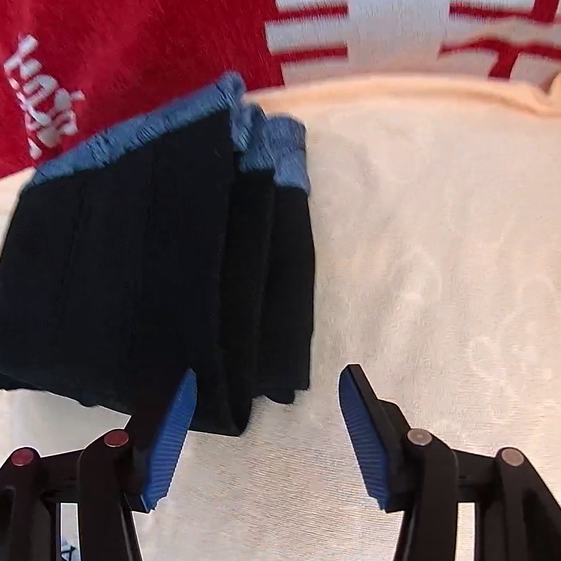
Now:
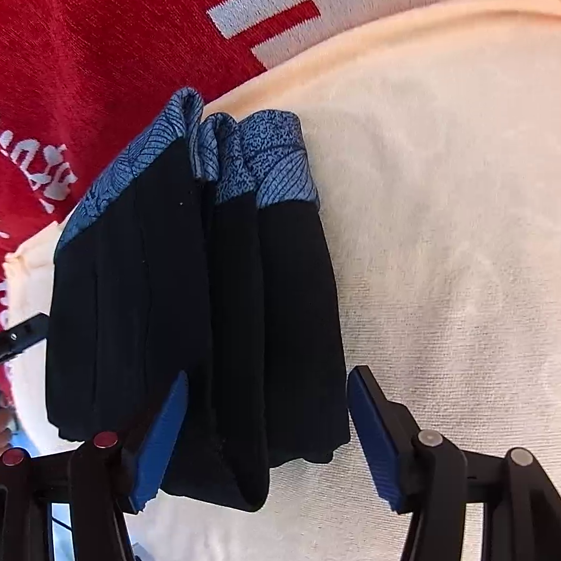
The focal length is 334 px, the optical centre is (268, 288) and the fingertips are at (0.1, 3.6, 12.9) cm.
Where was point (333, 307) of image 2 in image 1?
[311, 278]
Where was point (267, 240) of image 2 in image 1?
[278, 211]
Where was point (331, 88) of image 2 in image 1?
[334, 116]
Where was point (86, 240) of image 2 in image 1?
[75, 183]
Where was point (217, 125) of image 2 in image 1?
[254, 111]
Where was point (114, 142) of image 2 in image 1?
[134, 105]
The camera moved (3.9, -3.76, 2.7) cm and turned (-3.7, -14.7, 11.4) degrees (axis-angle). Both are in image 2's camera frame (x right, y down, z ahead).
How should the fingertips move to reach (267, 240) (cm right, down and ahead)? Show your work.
In image 1: (278, 211)
Lens distortion: small
Corrected for the turn = (278, 211) rotated by (3.7, 14.7, -11.4) degrees = (348, 175)
Shift in x = 348 - 267 = 81 px
Pixels from centre = 348 - 268 = 80 px
Depth = (focal length · move right - pixels from centre · move ahead) / shift = (334 · 3.9 - 80 · 2.7) / 81 = (1302.6 - 216) / 81 = 1086.6 / 81 = 13.4 cm
Right of the camera = (x - centre x) · depth / focal length = (267 - 268) · 13.4 / 334 = 0.0 cm
Down from the camera = (y - centre y) · depth / focal length = (240 - 288) · 13.4 / 334 = -1.9 cm
Offset = (right, down, depth) - fingertips = (0.0, -1.9, 13.4) - (0.1, 3.6, 12.9) = (-0.1, -5.5, 0.5) cm
Between the fingers? no
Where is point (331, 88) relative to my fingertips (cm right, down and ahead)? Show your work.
In image 1: (334, 116)
Lens distortion: significant, but it mostly cancels in the depth
Corrected for the turn = (334, 116) rotated by (3.7, 14.7, -11.4) degrees = (390, 53)
Shift in x = 390 - 331 = 59 px
Pixels from centre = 390 - 268 = 122 px
Depth = (focal length · move right - pixels from centre · move ahead) / shift = (334 · 3.9 - 122 · 2.7) / 59 = (1302.6 - 329.4) / 59 = 973.2 / 59 = 16.5 cm
Right of the camera ≈ 3.6 cm
Down from the camera ≈ -11.5 cm
Offset = (right, down, depth) - fingertips = (3.6, -11.5, 16.5) - (0.1, 3.6, 12.9) = (3.5, -15.1, 3.6) cm
Between the fingers? no
